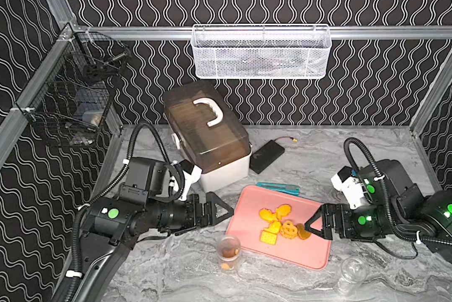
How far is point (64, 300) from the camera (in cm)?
41.1
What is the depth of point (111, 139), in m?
1.252
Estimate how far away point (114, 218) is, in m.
0.471
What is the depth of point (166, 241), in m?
0.934
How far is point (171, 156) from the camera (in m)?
1.133
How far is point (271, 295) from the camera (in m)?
0.842
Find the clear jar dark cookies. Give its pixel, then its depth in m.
(229, 249), 0.851 m
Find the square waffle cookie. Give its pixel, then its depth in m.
(265, 236), 0.927 m
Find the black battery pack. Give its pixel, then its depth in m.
(269, 152), 1.122 m
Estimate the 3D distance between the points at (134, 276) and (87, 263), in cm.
48.0
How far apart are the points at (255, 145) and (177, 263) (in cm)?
49.8
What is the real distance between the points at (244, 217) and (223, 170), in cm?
16.5
